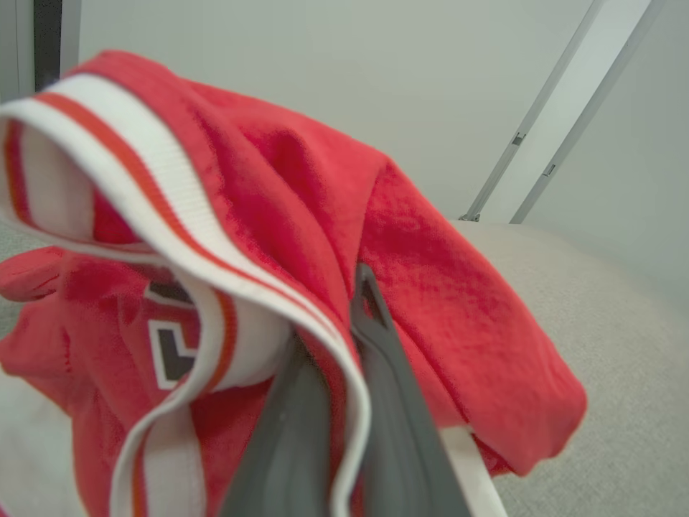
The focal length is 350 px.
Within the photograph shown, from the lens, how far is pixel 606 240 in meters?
0.765

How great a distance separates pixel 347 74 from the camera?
24.40 inches

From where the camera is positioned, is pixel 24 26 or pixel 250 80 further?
pixel 250 80

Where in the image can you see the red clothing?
(293, 173)

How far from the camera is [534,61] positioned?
2.971 ft

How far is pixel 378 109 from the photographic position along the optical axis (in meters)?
0.712

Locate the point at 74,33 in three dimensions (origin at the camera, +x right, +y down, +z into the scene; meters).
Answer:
(-0.308, -0.257, 0.384)

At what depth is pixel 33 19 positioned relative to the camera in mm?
356

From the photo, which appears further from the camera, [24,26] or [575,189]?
[575,189]

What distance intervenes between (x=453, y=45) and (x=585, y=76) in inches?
17.00

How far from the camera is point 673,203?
2.269 feet

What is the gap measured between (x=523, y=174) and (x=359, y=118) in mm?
610

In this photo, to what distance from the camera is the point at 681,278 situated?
66.0 cm

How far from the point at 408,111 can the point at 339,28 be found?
253 millimetres

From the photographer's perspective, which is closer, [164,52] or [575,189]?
[164,52]

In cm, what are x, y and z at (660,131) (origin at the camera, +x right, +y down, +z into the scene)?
(67.5, -27.1, 71.0)

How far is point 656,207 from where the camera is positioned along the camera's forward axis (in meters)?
0.716

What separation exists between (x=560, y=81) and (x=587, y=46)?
0.320ft
